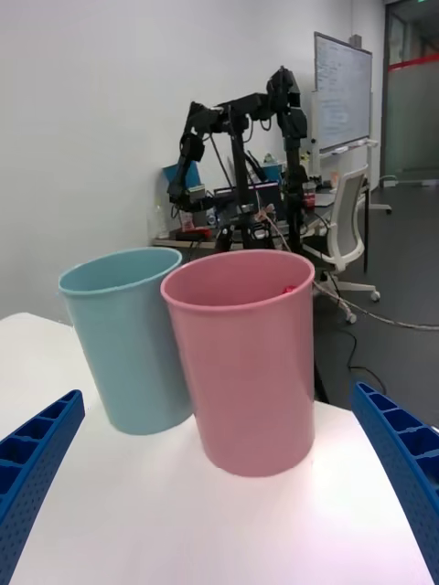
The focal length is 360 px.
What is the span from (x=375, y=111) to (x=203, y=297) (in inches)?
230.19

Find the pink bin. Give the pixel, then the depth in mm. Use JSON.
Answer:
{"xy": [248, 366], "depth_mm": 338}

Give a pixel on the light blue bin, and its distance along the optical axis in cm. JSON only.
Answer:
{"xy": [128, 338], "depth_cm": 42.7}

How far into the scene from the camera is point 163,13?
1889 mm

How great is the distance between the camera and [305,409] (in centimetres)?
39.1

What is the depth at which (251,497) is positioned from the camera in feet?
1.259

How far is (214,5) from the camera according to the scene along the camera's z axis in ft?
7.249

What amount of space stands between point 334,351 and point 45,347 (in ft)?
5.344

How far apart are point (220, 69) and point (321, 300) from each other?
5.603 ft

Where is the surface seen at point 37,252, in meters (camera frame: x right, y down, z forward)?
(-0.749, -0.180, 1.503)

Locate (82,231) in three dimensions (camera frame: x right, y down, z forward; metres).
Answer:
(-0.619, -0.297, 1.666)

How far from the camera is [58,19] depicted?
1459 mm

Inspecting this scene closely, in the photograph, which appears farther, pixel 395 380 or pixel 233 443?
pixel 395 380

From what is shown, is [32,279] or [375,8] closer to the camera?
[32,279]

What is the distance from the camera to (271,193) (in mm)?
1923

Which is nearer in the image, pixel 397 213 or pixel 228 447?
pixel 228 447

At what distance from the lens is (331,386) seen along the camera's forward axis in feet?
5.757

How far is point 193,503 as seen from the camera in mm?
388

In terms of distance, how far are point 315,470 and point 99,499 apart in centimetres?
24.9
